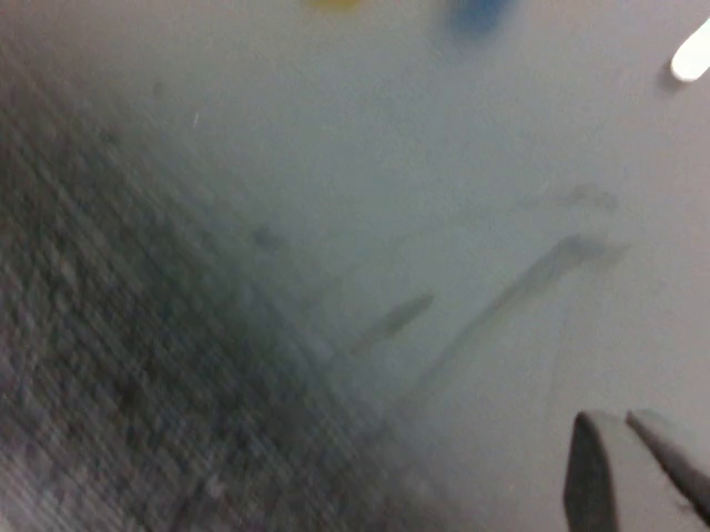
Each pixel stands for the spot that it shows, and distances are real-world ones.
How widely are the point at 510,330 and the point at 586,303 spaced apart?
4.3 centimetres

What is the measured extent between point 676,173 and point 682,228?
0.032 meters

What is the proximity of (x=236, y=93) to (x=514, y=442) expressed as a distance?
0.197 meters

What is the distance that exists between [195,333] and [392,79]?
0.158m

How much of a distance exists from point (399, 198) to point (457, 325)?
0.064 metres

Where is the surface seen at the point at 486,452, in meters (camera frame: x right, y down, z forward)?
(0.058, 0.075, 0.281)

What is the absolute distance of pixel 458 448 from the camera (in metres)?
0.278

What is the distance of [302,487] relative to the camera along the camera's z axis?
0.256 meters

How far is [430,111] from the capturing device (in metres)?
0.328

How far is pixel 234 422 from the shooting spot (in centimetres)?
25.8

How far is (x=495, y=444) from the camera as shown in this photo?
0.283 meters

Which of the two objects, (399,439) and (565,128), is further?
(565,128)

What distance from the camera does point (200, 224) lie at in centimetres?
28.2

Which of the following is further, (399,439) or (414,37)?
(414,37)

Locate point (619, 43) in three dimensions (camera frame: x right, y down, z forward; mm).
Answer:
(151, -128, 374)

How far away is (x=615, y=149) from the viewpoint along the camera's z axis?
13.80 inches

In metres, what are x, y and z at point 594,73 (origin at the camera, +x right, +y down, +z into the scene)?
(0.133, -0.108, 0.363)

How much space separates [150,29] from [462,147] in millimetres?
155

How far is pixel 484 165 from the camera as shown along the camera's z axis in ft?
1.072

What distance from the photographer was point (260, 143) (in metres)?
0.300
